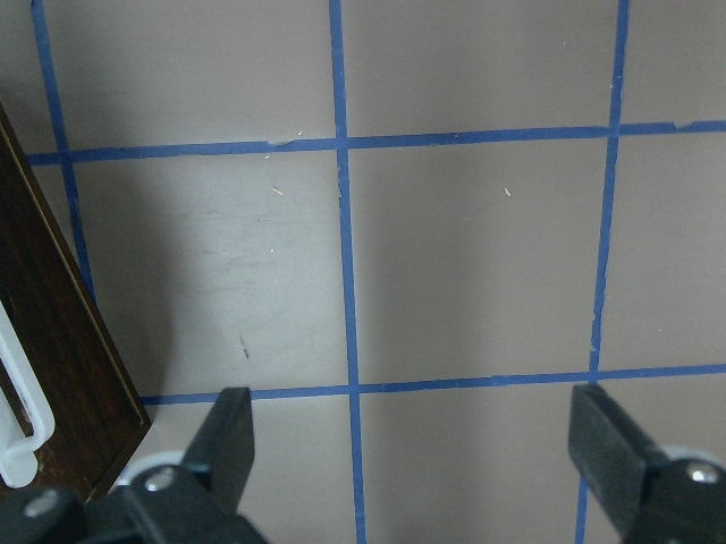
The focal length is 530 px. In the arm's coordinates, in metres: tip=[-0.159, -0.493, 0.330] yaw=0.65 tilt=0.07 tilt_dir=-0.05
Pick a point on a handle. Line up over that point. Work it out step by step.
Handle: pixel (18, 464)
Going straight down, the gripper lands at: (374, 224)
Offset right in the picture: about -0.240 m
Offset up in the picture: about -0.127 m
Picture right, in the arm's axes = (cos(yaw), sin(yaw)) = (cos(0.65), sin(0.65)) = (0.796, 0.605)
Picture up, in the arm's axes = (-sin(yaw), cos(yaw)) = (-0.605, 0.796)
Move = offset right * picture right + offset up * picture up = -0.240 * (0.796, 0.605) + (-0.127) * (-0.605, 0.796) = (-0.114, -0.246) m
Target = tip + move = (-0.159, -0.493) + (-0.114, -0.246) = (-0.273, -0.739) m
Distance to move = sqrt((-0.114)^2 + (-0.246)^2) = 0.271 m
Already lined up (within 0.02 m)? 0.271 >= 0.02, so no
